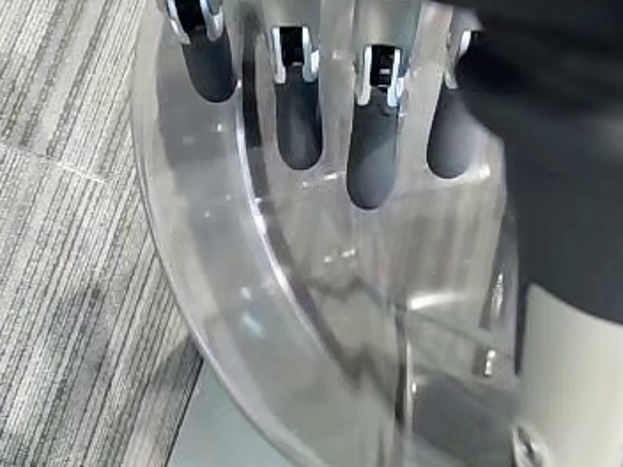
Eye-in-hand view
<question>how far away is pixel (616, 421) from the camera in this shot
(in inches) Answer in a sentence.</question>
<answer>It's about 3.2 inches away.</answer>
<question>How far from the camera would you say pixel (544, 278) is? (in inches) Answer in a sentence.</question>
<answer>I'd estimate 2.9 inches.</answer>
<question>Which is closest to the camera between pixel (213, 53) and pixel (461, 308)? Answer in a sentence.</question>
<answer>Pixel (213, 53) is closer to the camera.</answer>
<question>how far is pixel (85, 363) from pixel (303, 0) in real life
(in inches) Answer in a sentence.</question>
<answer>My estimate is 19.9 inches.</answer>
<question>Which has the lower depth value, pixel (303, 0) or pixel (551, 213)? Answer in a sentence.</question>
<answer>Pixel (551, 213) is closer.</answer>
